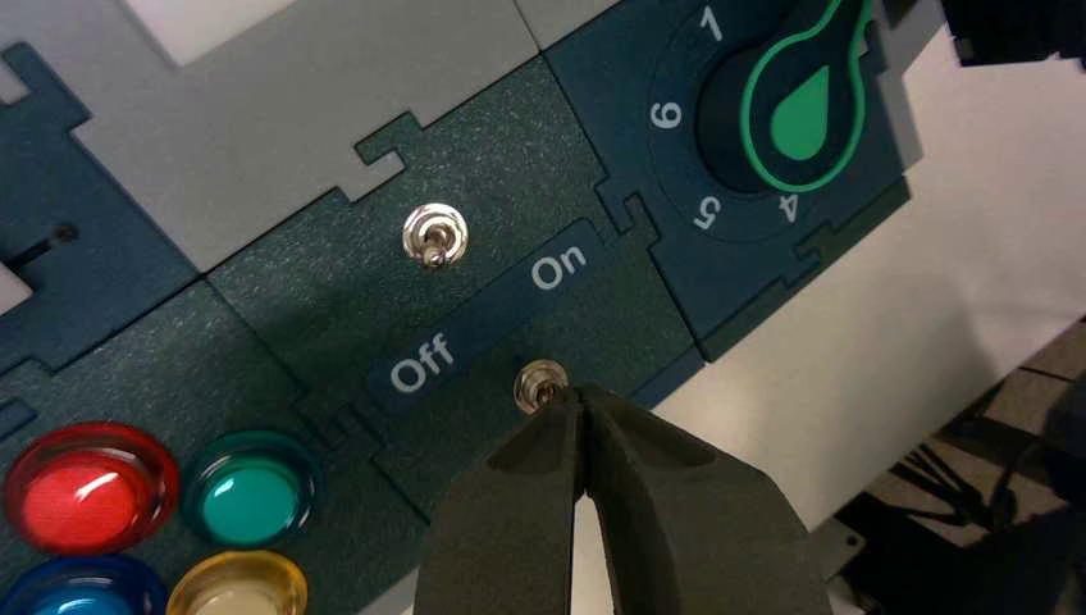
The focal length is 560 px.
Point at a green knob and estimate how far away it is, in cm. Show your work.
Location: (793, 101)
Opposite edges: (703, 91), (864, 98)
Size in the image = √((864 − 703)² + (98 − 91)²) = 161 px
Physical size ≈ 4.5 cm
Distance from the camera = focal length × physical size ÷ size in the image = 560 × 4.5 ÷ 161 = 15.7 cm
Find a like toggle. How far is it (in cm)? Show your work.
Location: (433, 235)
Opposite edges: (403, 241), (468, 228)
Size in the image = √((468 − 403)² + (241 − 228)²) = 66 px
Physical size ≈ 1.7 cm
Distance from the camera = focal length × physical size ÷ size in the image = 560 × 1.7 ÷ 66 = 14.4 cm
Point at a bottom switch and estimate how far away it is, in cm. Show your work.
Location: (537, 385)
Opposite edges: (516, 401), (559, 364)
Size in the image = √((559 − 516)² + (401 − 364)²) = 57 px
Physical size ≈ 1.7 cm
Distance from the camera = focal length × physical size ÷ size in the image = 560 × 1.7 ÷ 57 = 16.7 cm
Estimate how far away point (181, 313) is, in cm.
12.9
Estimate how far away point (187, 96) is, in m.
0.120
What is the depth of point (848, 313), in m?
0.321
